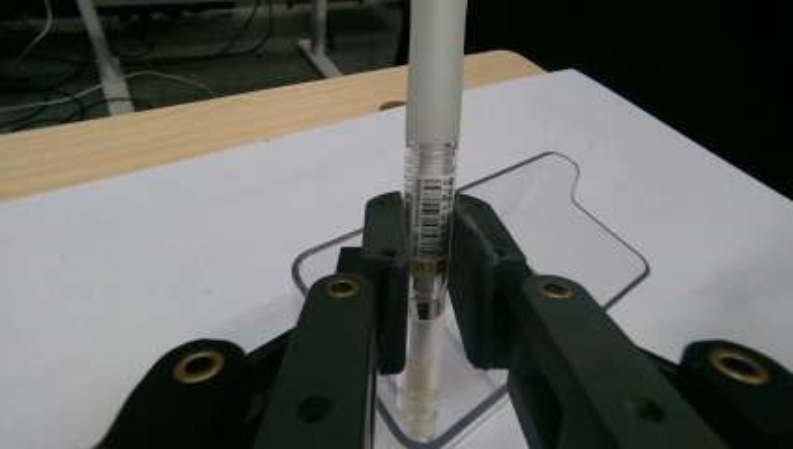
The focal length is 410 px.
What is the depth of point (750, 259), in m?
0.31
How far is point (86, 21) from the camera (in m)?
1.20
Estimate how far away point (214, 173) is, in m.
0.27
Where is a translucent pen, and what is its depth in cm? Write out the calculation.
Pixel: (419, 371)
Opposite edges: (406, 219), (449, 221)
Size in pixels = sqrt((449 - 406)**2 + (221 - 219)**2) = 43 px
Physical size ~ 1.1 cm
Distance = focal length * physical size / size in pixels = 410 * 1.1 / 43 = 10.5 cm
